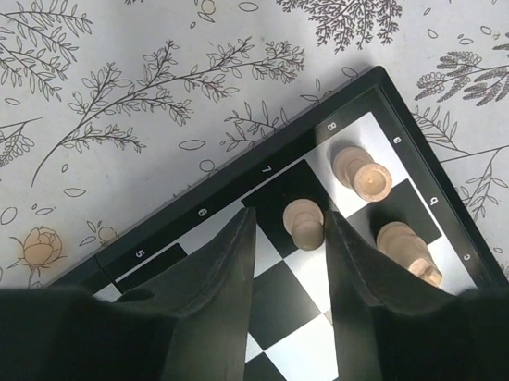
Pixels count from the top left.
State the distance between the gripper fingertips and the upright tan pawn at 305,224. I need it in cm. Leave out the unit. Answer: 0.6
